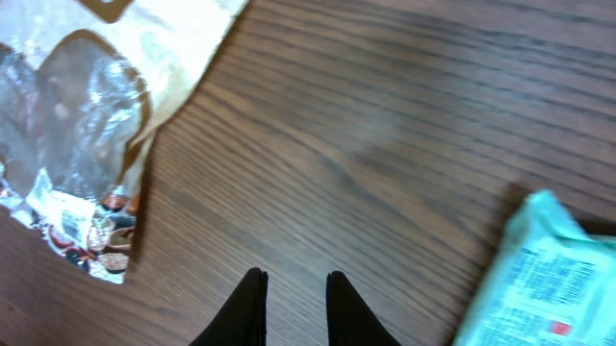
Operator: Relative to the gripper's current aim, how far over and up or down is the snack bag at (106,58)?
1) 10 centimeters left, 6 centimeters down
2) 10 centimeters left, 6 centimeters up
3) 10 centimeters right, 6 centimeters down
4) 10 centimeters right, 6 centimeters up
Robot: 2) 10 centimeters left, 6 centimeters up
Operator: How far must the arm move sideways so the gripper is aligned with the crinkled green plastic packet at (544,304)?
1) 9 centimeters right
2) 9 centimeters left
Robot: 1) 9 centimeters right
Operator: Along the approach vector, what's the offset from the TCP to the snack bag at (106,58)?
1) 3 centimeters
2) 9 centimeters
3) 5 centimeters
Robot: 2) 9 centimeters
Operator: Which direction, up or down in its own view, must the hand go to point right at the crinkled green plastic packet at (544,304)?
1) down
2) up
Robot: 1) down
